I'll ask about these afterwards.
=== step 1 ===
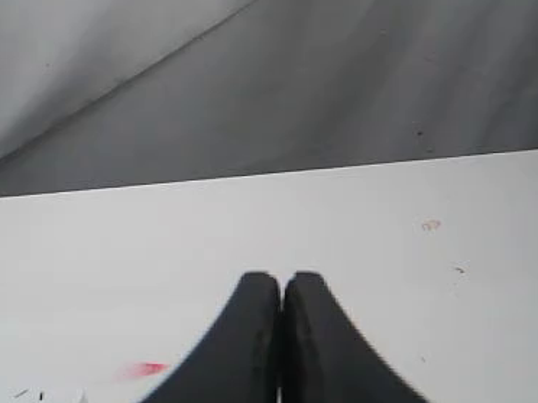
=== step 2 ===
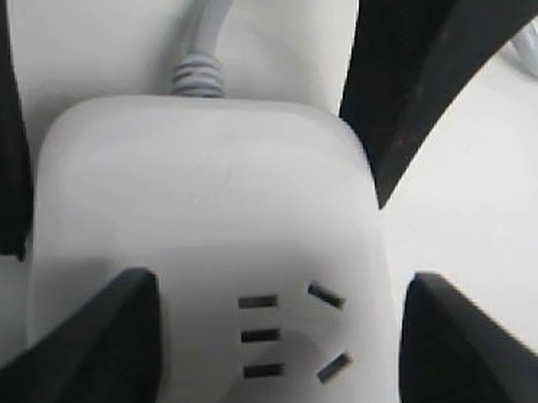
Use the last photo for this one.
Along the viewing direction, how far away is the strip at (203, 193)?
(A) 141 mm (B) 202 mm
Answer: A
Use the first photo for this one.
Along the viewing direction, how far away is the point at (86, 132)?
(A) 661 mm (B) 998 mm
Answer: B
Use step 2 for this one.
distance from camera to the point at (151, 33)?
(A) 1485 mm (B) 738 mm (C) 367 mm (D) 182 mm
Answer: D
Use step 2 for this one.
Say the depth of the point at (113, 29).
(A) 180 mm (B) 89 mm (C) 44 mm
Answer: A
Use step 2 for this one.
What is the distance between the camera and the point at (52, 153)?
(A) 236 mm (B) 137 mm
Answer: B
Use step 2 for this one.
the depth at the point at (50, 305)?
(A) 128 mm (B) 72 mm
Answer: A
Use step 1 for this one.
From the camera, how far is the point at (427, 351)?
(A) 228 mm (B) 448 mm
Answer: B
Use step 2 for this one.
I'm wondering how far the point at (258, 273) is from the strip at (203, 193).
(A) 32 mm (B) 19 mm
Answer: B
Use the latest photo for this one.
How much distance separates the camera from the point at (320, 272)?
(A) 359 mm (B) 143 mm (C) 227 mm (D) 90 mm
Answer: B
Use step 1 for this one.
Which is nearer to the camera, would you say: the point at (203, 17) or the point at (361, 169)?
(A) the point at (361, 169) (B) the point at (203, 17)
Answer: A
